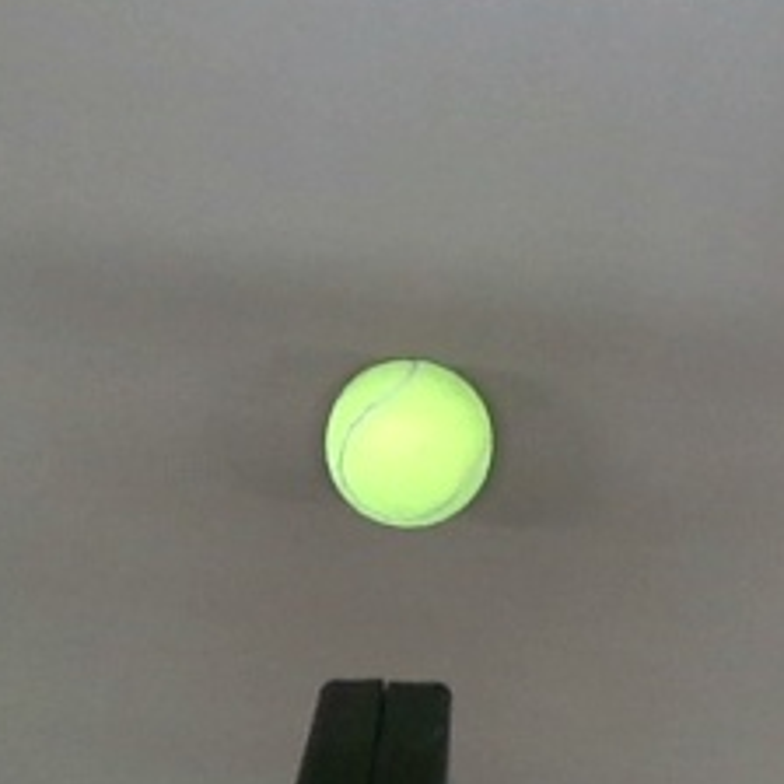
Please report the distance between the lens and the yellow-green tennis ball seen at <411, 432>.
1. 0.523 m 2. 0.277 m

1. 0.523 m

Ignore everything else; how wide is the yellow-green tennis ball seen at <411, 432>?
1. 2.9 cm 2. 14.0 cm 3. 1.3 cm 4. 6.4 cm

4. 6.4 cm

